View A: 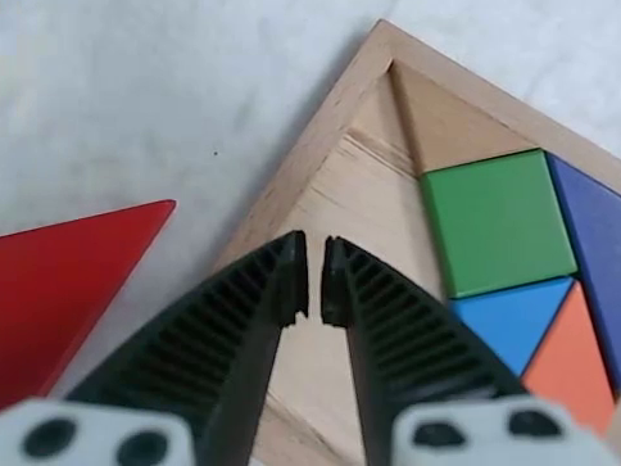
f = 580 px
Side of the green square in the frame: right.
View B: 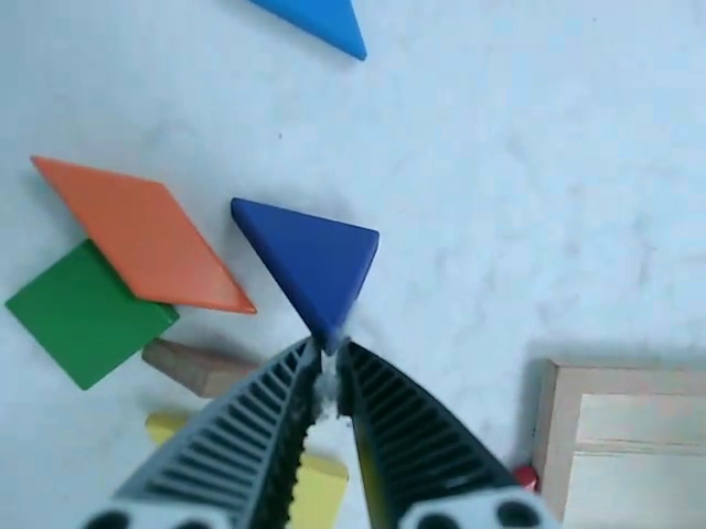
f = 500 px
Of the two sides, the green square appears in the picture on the left.
